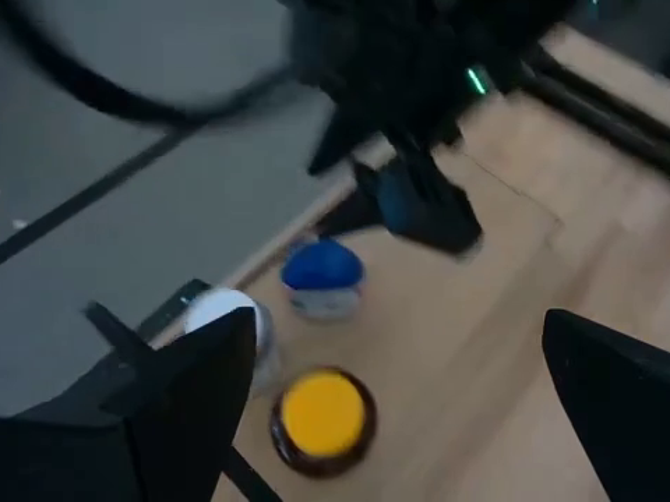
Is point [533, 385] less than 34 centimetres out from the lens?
no

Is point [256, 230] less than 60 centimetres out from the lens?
no

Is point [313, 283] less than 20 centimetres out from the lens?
no

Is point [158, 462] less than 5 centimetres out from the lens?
no

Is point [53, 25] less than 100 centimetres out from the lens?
no

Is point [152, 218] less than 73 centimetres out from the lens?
no

